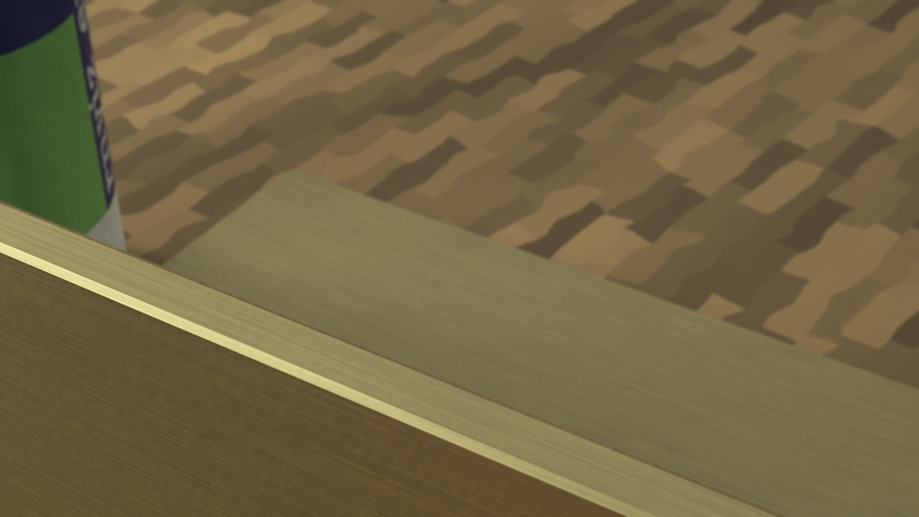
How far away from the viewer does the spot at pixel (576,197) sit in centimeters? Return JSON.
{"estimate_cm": 63.3}

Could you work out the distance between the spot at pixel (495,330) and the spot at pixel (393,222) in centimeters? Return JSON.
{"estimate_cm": 7.3}

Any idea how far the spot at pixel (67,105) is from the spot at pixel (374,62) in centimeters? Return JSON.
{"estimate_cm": 22.1}

